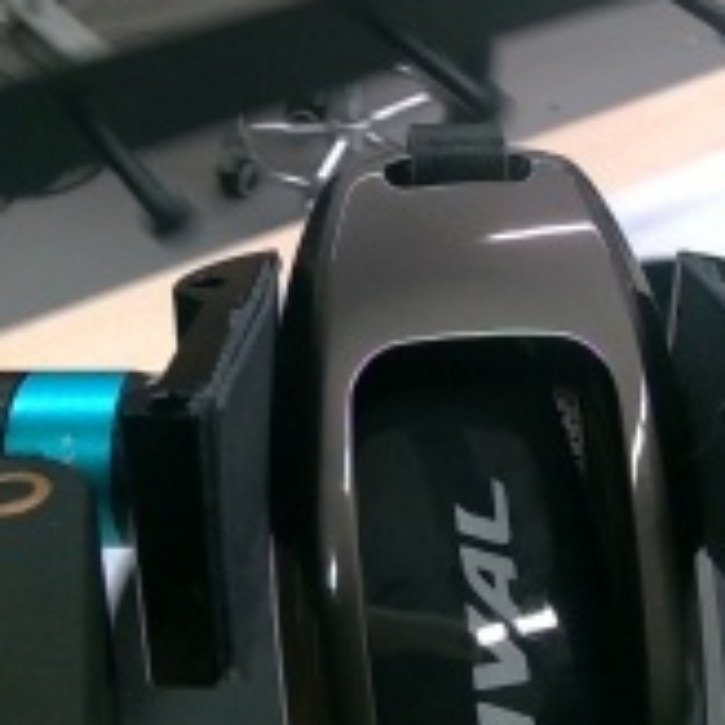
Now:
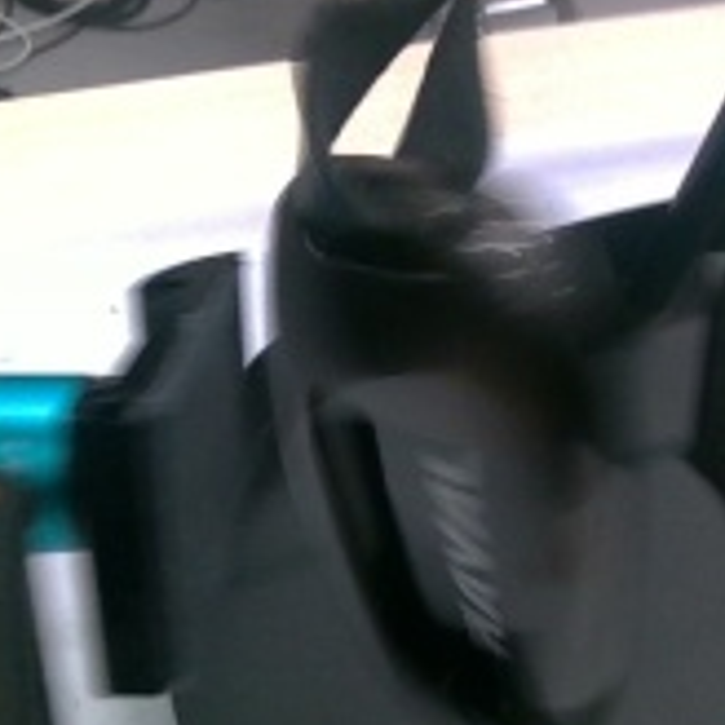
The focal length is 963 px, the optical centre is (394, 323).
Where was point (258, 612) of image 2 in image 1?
[177, 707]
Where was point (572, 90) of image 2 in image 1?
hidden
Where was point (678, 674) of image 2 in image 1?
hidden
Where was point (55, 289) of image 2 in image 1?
hidden
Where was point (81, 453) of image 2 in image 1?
on the gripper
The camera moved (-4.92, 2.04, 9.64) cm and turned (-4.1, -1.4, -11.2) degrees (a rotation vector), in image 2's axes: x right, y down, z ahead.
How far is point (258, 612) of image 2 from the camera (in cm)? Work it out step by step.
In image 1: (177, 707)
Lens distortion: small
With the camera's turn undone = (177, 707) rotated by (4.1, 1.4, 11.2) degrees = (145, 582)
Parallax in x = 145 - 258 = -113 px
Pixels from centre = 145 - 394 = -249 px
Depth = (focal length × move right - pixels from centre × move ahead) / parallax = (963 × (-4.92) - (-249) × 9.64) / (-113) = (-4737.96 - (-2400.36)) / (-113) = -2337.6 / (-113) = 20.7 cm
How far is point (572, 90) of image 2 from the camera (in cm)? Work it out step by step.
In image 1: hidden, so can't triangulate
Estimated depth ≈ 34.4 cm
